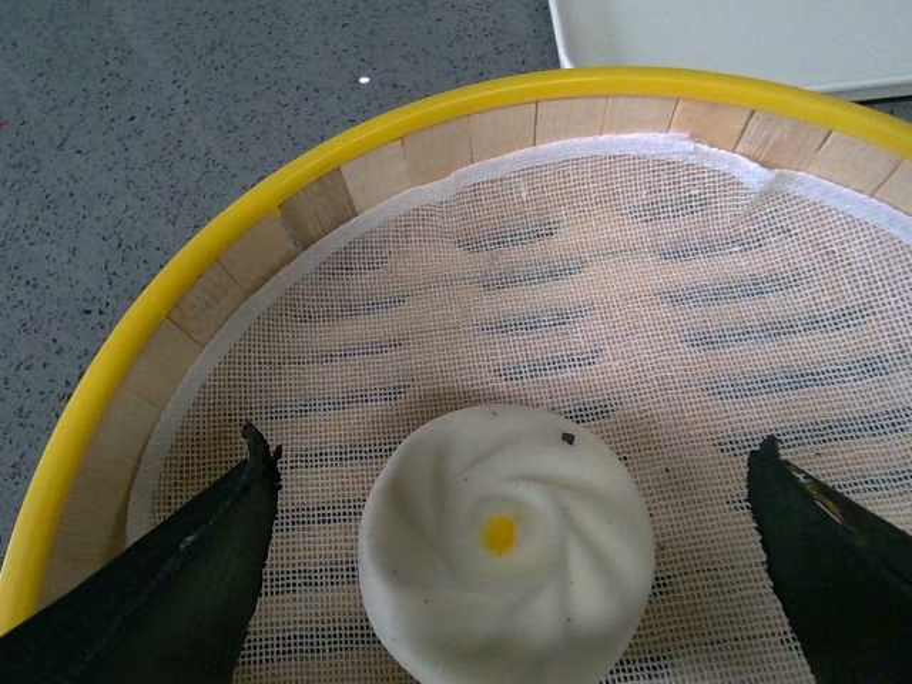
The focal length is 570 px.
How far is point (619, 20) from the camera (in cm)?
23.6
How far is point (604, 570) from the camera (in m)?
0.098
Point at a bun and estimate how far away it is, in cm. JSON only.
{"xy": [506, 547], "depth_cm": 9.5}
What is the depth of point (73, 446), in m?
0.109
